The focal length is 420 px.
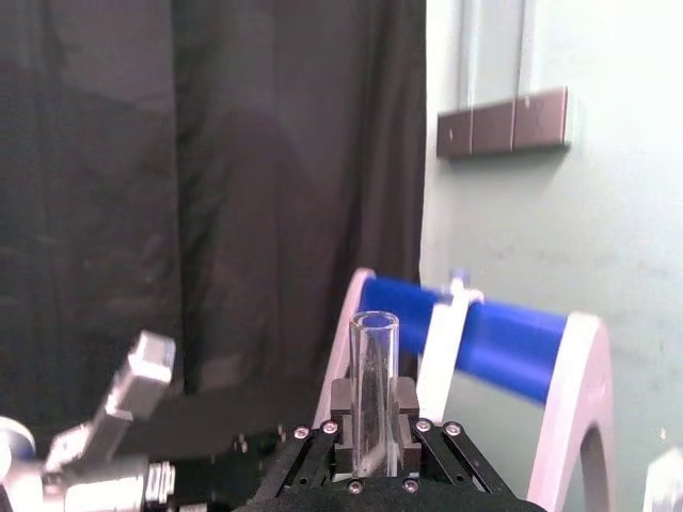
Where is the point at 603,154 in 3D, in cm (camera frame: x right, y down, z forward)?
(41.6, -16.3, 66.0)

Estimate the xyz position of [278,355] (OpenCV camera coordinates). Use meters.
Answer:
(-0.132, 0.208, 0.881)

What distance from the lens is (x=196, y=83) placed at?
0.701 metres

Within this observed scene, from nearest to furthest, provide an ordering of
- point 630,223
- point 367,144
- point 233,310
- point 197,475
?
point 197,475 → point 630,223 → point 233,310 → point 367,144

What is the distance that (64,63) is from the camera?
0.596 metres

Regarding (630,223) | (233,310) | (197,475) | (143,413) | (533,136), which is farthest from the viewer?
(233,310)

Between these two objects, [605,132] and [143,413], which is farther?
[605,132]

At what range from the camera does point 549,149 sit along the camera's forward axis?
0.727 meters

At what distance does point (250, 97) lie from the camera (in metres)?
0.754

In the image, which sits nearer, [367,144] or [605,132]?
[605,132]

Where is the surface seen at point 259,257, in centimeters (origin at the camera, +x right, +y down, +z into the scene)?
(-15.7, 0.2, 81.8)

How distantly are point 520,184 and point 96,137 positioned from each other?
715 mm

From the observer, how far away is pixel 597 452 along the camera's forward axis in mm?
341

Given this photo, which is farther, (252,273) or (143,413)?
(252,273)

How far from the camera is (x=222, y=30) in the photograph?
704mm

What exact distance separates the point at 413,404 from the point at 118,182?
65.6cm

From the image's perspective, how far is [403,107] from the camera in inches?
34.48

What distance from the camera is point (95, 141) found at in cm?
63.0

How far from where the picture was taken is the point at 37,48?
579mm

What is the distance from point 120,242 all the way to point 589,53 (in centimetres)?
81.6

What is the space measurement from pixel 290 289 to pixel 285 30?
491 millimetres

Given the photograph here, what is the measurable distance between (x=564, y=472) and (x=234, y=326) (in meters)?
0.636

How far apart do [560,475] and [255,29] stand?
77.3 cm
